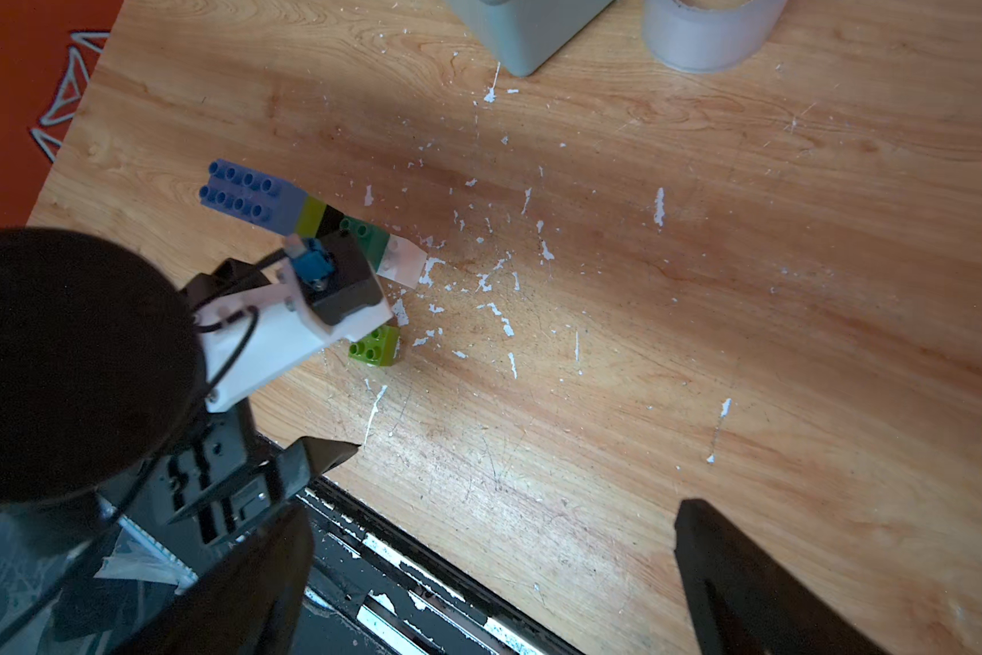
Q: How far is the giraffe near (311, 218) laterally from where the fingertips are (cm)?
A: Centering the tool tip on the giraffe near (311, 218) calls for a sideways translation of 12.8 centimeters to the left.
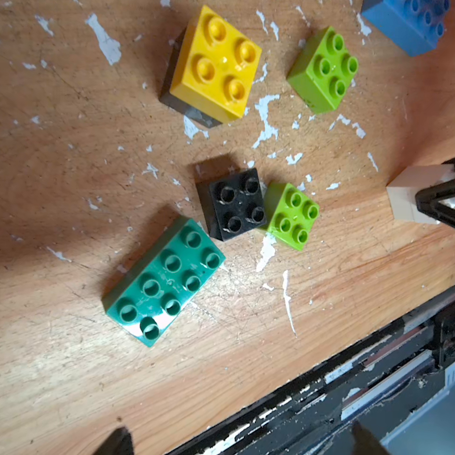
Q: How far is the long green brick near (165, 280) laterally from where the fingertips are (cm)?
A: Centering the tool tip on the long green brick near (165, 280) calls for a sideways translation of 3.9 centimeters to the left.
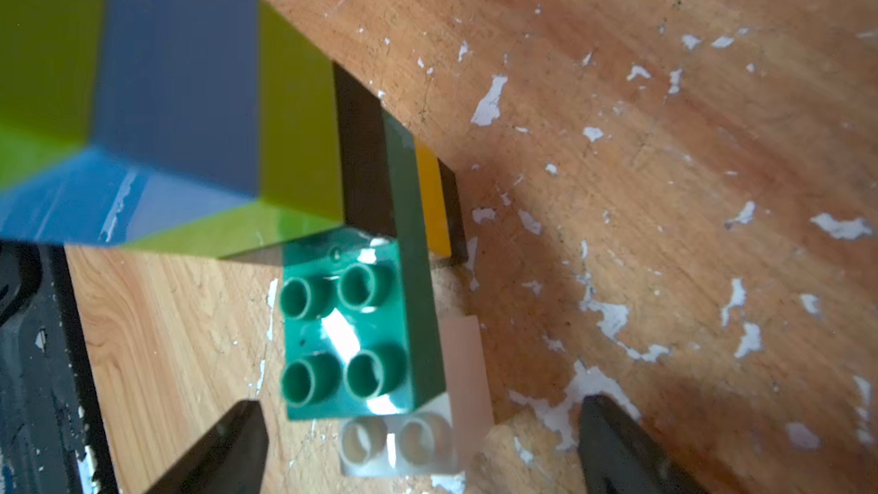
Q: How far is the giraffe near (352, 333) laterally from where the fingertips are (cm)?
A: Centering the tool tip on the giraffe near (352, 333) calls for a sideways translation of 1.5 centimeters to the left.
